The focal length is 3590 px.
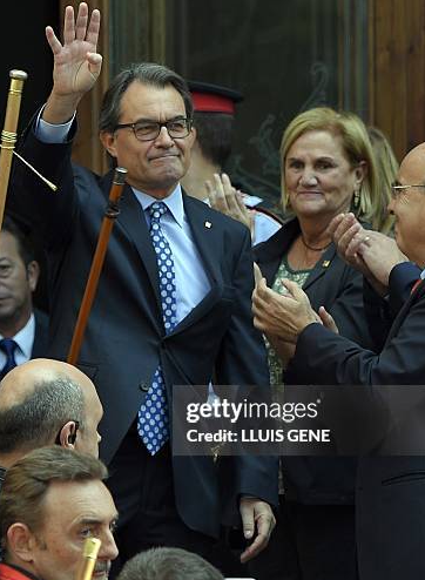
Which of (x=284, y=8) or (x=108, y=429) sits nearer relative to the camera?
(x=108, y=429)

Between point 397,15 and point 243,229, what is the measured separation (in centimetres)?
377

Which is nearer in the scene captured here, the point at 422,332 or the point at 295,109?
the point at 422,332

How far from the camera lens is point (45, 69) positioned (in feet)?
50.9

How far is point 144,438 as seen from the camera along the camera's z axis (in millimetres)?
9998

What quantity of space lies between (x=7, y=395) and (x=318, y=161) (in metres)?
3.25

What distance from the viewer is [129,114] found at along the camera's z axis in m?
10.5

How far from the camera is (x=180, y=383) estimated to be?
1021 centimetres

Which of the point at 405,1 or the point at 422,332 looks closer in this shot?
the point at 422,332

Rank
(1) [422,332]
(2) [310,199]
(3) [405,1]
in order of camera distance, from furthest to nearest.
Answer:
(3) [405,1], (2) [310,199], (1) [422,332]

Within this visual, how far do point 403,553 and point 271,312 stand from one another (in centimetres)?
91

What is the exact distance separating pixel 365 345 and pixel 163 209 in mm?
742

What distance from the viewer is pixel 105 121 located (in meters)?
10.6

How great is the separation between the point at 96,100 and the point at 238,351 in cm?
415

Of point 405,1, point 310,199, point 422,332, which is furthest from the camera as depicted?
point 405,1

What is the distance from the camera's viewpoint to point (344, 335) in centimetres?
1068

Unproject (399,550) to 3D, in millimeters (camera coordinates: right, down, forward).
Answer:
(482, 670, 9234)

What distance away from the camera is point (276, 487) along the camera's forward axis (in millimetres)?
10460

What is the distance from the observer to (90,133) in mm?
14751

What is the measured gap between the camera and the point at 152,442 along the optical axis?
32.9 feet

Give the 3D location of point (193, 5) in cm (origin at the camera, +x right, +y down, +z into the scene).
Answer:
(-8, -118, 1487)

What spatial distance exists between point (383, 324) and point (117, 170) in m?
1.29

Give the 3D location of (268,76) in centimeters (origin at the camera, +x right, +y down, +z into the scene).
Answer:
(23, -89, 1491)
